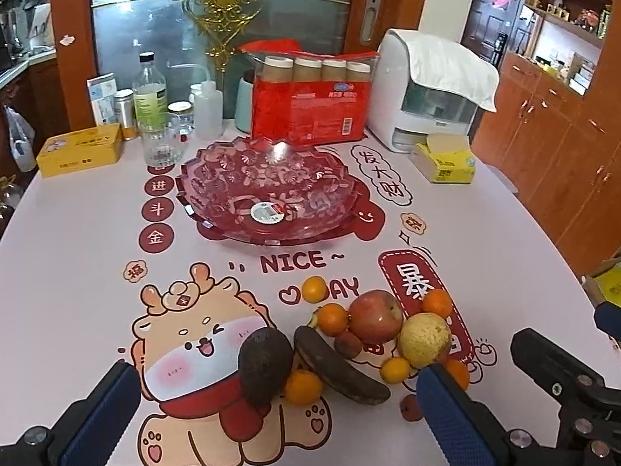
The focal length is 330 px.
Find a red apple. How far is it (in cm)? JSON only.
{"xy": [374, 314], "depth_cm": 36.6}
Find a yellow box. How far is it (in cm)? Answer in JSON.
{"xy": [86, 148], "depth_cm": 55.1}
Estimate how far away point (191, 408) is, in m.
0.32
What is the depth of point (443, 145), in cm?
64.1
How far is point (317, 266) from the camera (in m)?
0.47
